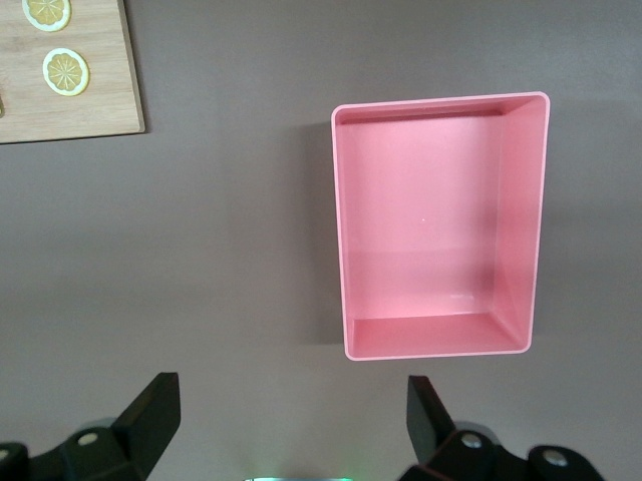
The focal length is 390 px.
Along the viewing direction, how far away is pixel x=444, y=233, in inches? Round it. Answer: About 22in from the camera.
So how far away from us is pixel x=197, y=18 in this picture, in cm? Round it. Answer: Around 50cm.
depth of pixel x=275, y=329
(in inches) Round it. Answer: Somewhere near 24in.
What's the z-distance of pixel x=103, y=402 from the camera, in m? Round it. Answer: 0.66m.
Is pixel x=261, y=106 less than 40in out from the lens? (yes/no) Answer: yes
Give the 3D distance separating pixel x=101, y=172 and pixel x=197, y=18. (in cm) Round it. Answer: About 25cm, straight-line.
